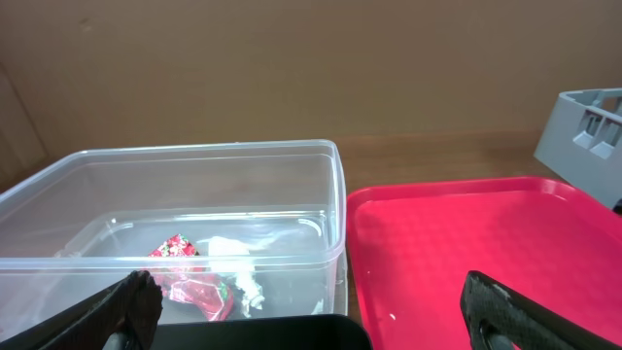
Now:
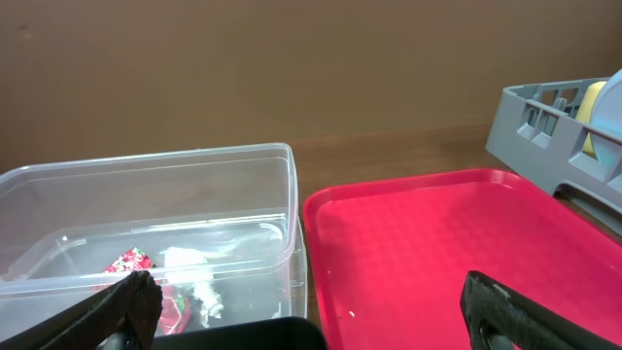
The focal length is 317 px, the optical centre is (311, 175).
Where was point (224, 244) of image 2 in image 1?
[262, 237]
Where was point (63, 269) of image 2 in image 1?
[112, 250]
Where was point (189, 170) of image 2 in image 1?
[233, 162]
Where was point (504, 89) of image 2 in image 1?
[561, 95]
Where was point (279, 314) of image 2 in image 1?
[320, 310]
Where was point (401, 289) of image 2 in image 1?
[444, 295]
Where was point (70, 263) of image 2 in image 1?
[118, 245]
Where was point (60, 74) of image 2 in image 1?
[115, 65]
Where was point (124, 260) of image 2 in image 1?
[169, 245]
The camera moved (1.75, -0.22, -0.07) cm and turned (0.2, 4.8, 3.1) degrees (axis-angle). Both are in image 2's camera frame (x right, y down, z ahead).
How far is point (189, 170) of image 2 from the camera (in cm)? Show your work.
Same point in image 1: (233, 162)
Lens distortion: small
With the camera's turn undone = (233, 162) rotated by (-0.2, -4.8, -3.1) degrees = (204, 168)
Shift in x = 204 - 189 = 15 px
Pixels from centre = 204 - 311 = -107 px
Depth = (focal length * move right - pixels from centre * move ahead) / shift = (317 * 1.75 - (-107) * (-0.07)) / 15 = (554.75 - 7.49) / 15 = 547.26 / 15 = 36.5 cm
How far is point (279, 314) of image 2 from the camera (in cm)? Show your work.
Same point in image 1: (320, 310)
Lens distortion: small
With the camera's turn undone = (320, 310) rotated by (-0.2, -4.8, -3.1) degrees = (301, 311)
Shift in x = 301 - 279 = 22 px
Pixels from centre = 301 - 311 = -10 px
Depth = (focal length * move right - pixels from centre * move ahead) / shift = (317 * 1.75 - (-10) * (-0.07)) / 22 = (554.75 - 0.7) / 22 = 554.05 / 22 = 25.2 cm
